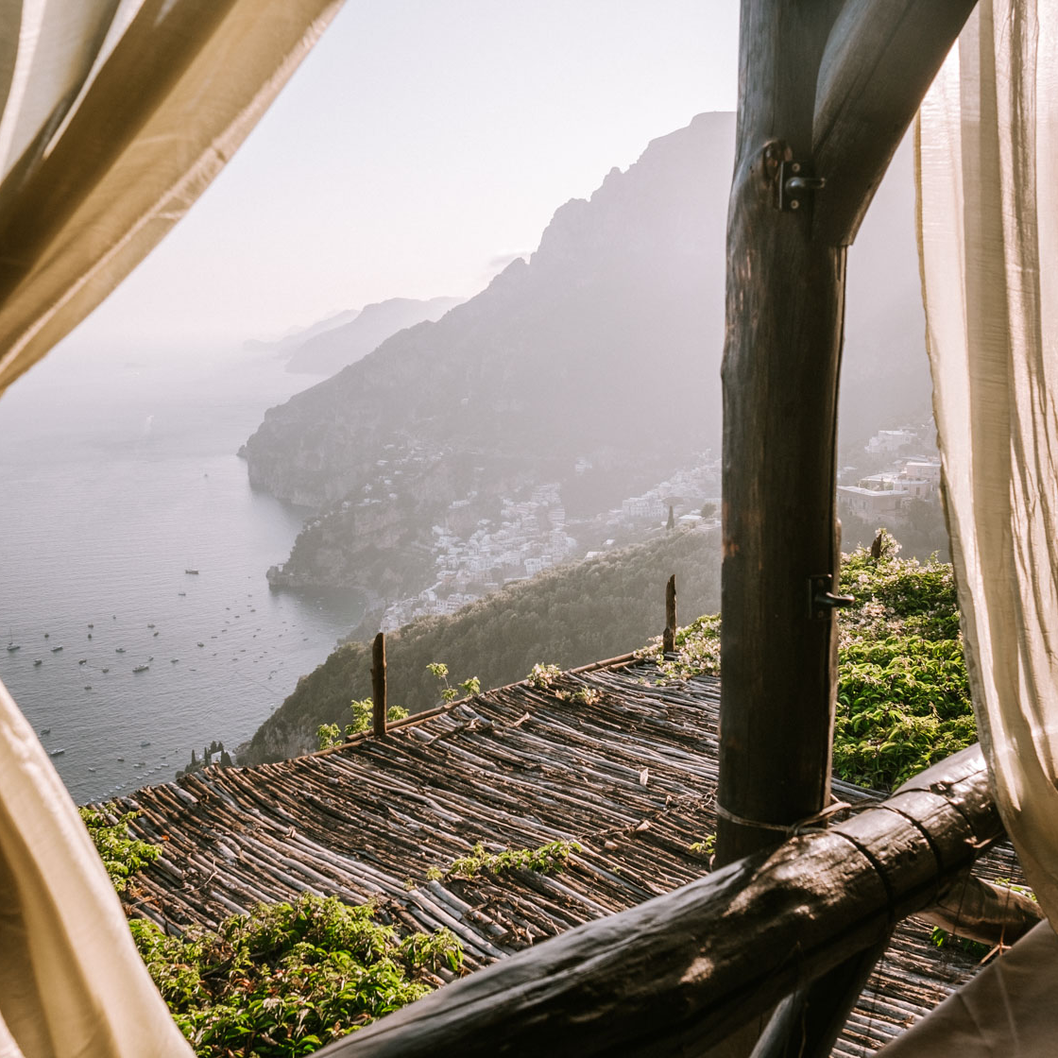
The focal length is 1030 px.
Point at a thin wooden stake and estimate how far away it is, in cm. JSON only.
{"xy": [378, 682], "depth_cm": 434.2}
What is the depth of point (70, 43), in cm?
101.6
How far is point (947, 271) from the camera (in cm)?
147.4
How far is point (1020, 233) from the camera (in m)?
1.49
